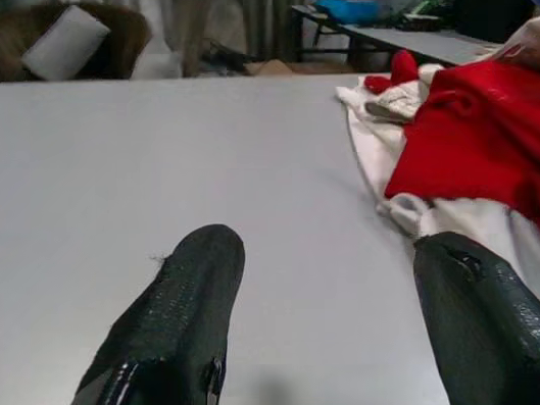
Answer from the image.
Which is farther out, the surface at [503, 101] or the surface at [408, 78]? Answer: surface at [408, 78]
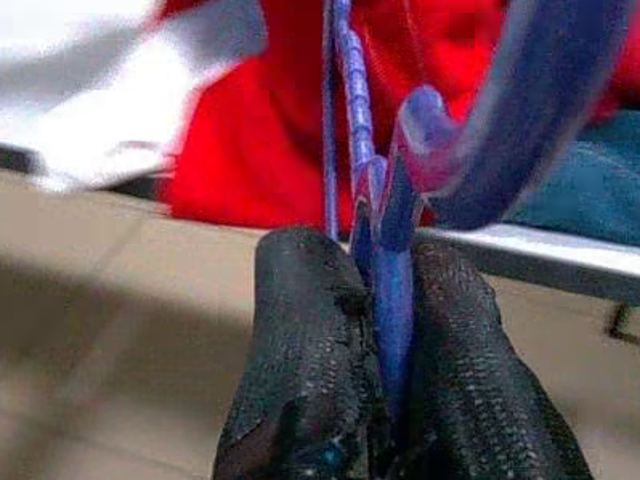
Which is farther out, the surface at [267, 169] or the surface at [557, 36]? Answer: surface at [267, 169]
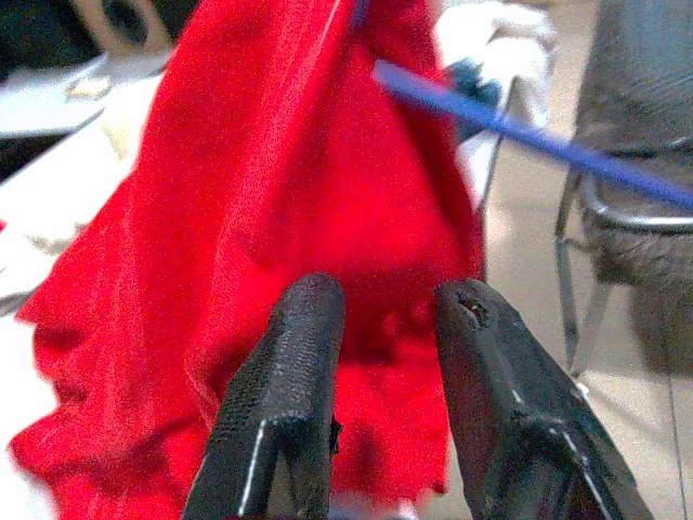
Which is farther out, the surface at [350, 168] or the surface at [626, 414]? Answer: surface at [626, 414]
